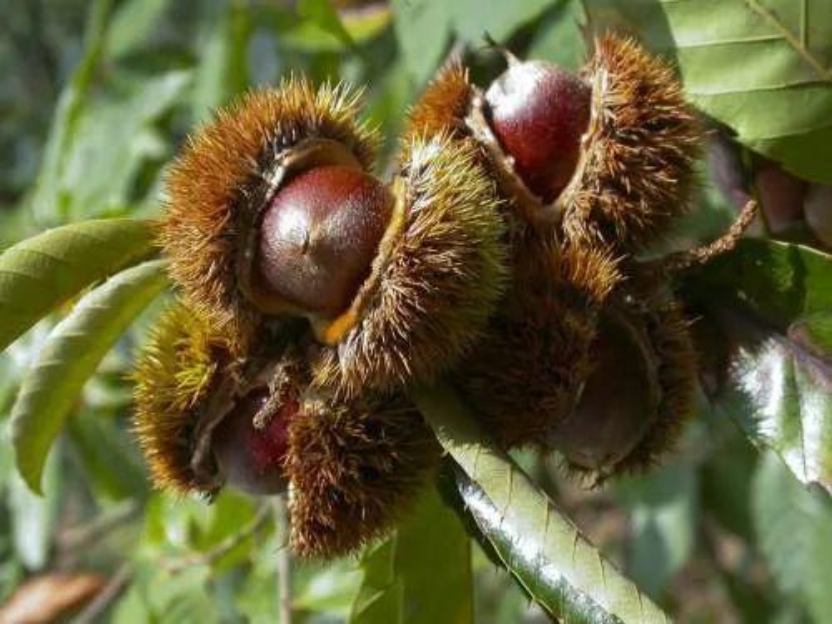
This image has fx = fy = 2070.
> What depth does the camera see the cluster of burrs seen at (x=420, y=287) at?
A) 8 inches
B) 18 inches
A)
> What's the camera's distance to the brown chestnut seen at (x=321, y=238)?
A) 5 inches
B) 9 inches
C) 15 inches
B)
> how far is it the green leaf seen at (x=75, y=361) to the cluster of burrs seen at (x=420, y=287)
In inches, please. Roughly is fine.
2 inches
